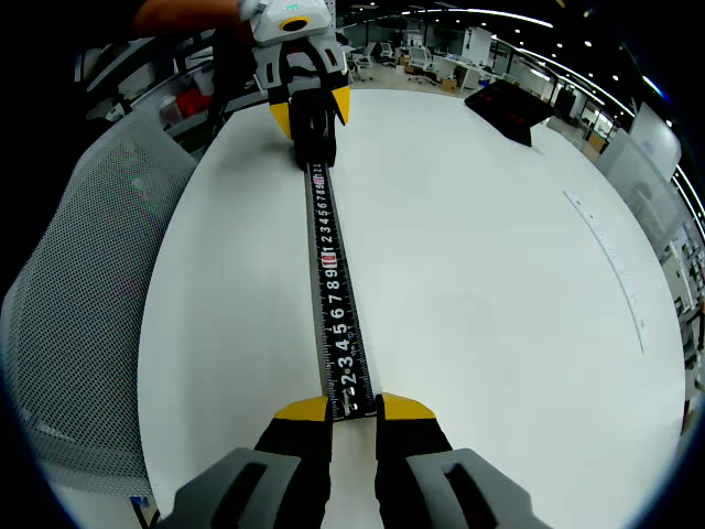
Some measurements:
Q: I want to know how far the surface at (425,131) is from the surface at (212,163).
A: about 0.329m
Q: The surface at (422,305) is how far from the surface at (228,162)?
A: about 0.312m
Q: How distant is the surface at (495,279) from the surface at (479,223)?
A: about 0.062m
Q: Need the farther of the surface at (228,162) and the surface at (422,305) from the camera.
A: the surface at (228,162)
Q: What's the camera's distance to the surface at (289,374)?
A: about 0.130m
Q: Does the surface at (495,279) lie farther from the camera than the surface at (479,223)?
A: no
